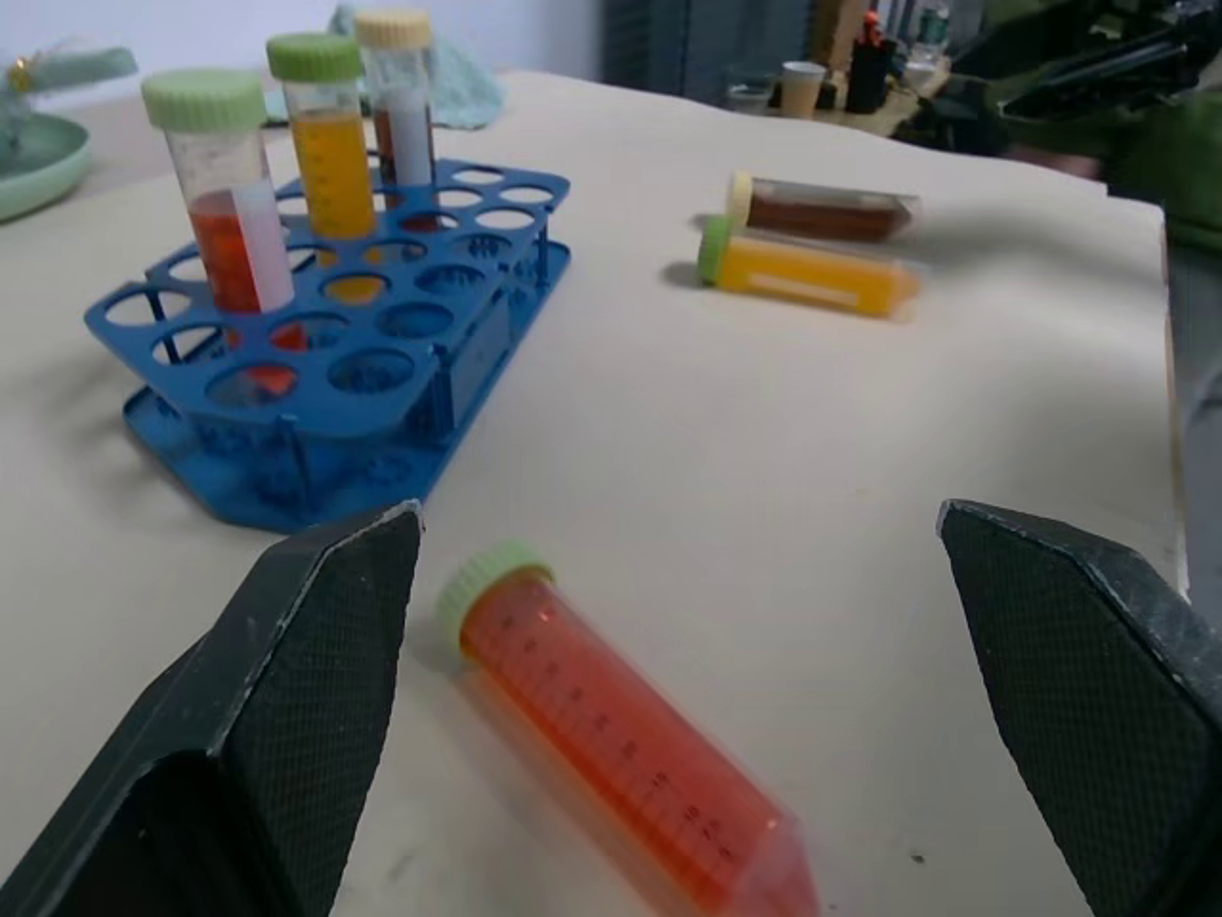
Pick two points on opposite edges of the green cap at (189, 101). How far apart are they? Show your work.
Physical size: about 3.4 cm
Endpoints: (144, 101), (262, 101)
Size in the image = 262 - 144 = 118 px
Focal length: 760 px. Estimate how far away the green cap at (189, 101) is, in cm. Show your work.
Distance from the camera = focal length * physical size / size in the image = 760 * 3.4 / 118 = 21.9 cm
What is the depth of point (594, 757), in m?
0.173
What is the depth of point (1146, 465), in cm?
29.6
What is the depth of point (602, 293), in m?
0.391
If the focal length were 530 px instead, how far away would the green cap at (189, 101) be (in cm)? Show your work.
Distance from the camera = focal length * physical size / size in the image = 530 * 3.4 / 118 = 15.3 cm
